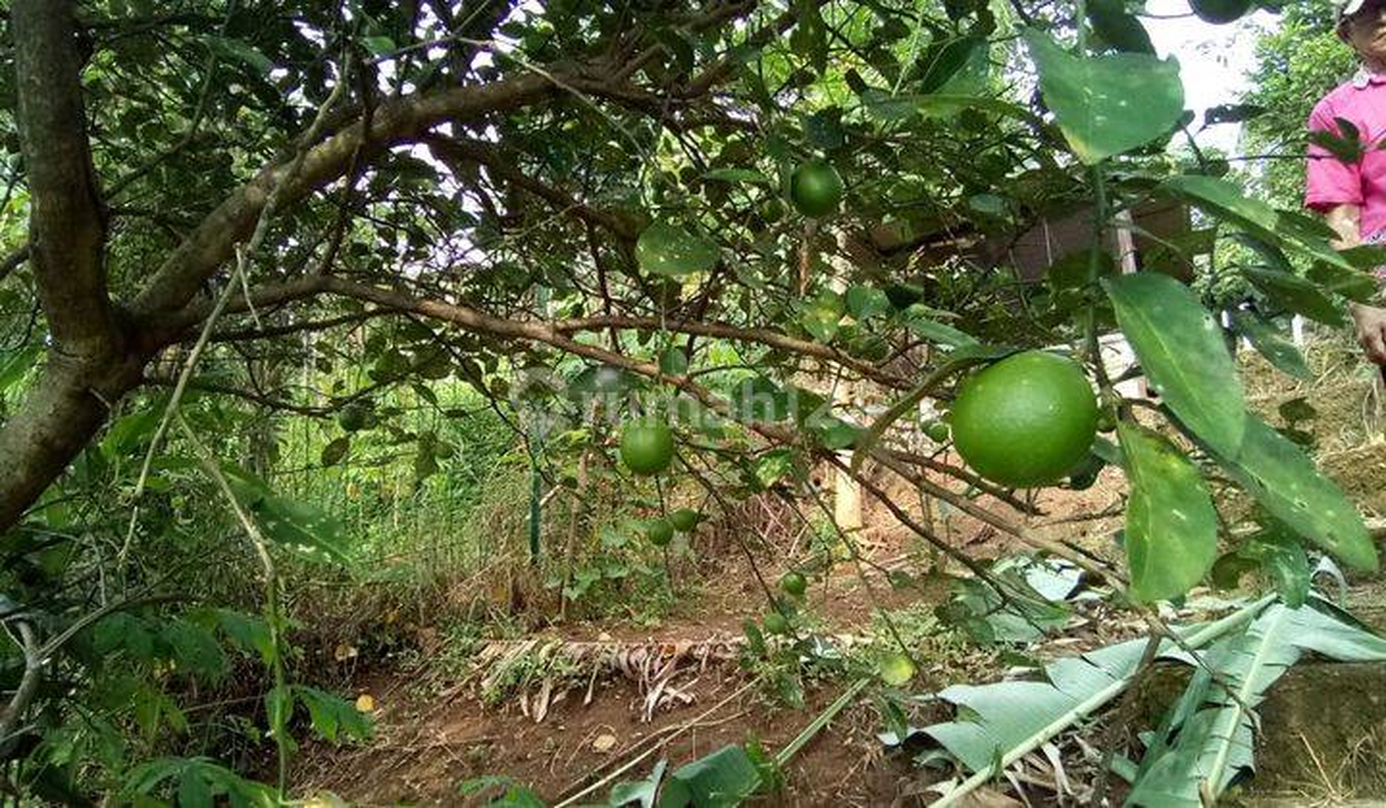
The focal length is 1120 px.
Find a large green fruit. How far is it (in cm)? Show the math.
Location: (1025, 420)
Endpoints: (953, 445), (1092, 395)
Span in the image = sqrt((1092 - 953)^2 + (445 - 395)^2) = 148 px
Actual span: about 6.8 cm
Distance = focal length * actual span / span in the image = 1120 * 6.8 / 148 = 51.5 cm
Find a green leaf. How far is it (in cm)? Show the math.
Location: (1254, 216)
Endpoints: (1167, 179), (1352, 266)
Span in the image = sqrt((1352 - 1167)^2 + (266 - 179)^2) = 204 px
Actual span: about 8.8 cm
Distance = focal length * actual span / span in the image = 1120 * 8.8 / 204 = 48.3 cm
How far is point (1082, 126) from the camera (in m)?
0.448
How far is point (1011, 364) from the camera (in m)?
0.521
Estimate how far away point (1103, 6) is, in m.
0.544
